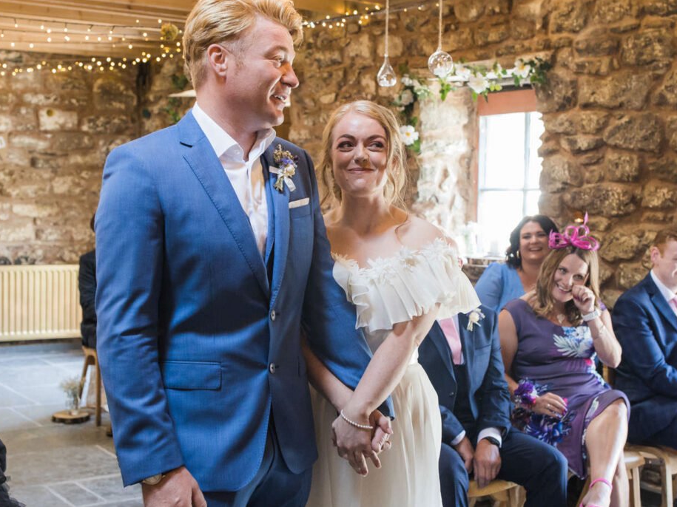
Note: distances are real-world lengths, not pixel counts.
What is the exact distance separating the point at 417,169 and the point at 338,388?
375cm

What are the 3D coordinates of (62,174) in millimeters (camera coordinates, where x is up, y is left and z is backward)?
(724, 2515, -8719)

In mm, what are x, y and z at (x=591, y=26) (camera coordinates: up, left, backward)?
(1082, -1208, -4594)

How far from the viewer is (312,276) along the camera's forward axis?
6.57ft

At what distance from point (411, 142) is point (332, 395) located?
3.49 meters

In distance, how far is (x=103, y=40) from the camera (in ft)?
25.7

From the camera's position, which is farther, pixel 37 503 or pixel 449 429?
pixel 37 503

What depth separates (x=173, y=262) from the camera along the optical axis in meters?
1.71

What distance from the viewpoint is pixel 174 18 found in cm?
686

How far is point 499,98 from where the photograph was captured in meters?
5.50

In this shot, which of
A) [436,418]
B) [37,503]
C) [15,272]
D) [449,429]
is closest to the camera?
[436,418]

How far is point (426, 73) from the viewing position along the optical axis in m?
5.65

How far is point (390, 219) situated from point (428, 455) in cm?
60

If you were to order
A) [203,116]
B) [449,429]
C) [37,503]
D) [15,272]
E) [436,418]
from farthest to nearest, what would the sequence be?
1. [15,272]
2. [37,503]
3. [449,429]
4. [436,418]
5. [203,116]

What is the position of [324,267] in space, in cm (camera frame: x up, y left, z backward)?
(-3, 3, -202)

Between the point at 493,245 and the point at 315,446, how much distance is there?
380 centimetres

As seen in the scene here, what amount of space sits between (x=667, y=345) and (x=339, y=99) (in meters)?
3.13

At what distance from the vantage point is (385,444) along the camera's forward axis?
6.91 ft

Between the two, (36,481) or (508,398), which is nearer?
(508,398)

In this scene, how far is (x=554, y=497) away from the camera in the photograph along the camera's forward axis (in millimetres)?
3160

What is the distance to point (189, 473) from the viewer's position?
168cm

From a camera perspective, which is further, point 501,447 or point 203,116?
point 501,447

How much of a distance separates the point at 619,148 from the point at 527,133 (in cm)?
97
